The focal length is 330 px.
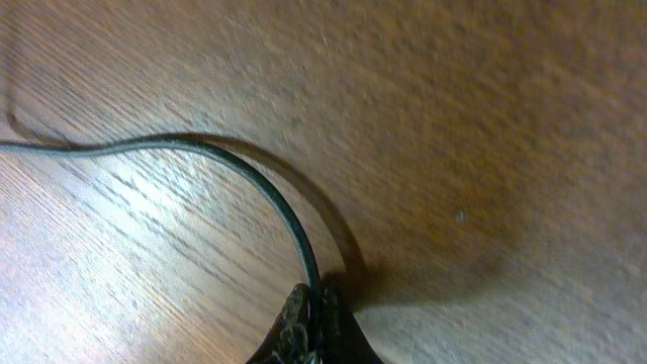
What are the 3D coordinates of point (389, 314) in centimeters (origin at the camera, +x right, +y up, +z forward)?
(1.9, -3.7, 9.2)

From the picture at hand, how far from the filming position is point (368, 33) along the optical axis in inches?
3.01

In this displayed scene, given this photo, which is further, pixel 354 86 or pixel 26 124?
pixel 26 124

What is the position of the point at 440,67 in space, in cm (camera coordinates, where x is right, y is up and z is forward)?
(2.7, 2.5, 7.3)

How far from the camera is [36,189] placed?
0.138m

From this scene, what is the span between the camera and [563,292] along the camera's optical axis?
74 millimetres

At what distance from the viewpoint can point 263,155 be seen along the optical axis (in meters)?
0.094

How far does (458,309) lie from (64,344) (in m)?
0.185

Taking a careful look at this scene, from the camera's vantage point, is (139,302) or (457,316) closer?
(457,316)

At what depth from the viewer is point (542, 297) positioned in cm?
7.6

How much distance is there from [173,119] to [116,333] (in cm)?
10.3

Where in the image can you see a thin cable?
[288,217]

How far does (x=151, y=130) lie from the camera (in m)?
0.107

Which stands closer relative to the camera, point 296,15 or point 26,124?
point 296,15

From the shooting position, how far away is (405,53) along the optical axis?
0.074m

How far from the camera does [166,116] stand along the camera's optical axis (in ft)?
0.340

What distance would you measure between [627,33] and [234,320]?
0.127m

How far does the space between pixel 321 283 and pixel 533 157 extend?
6.4 cm
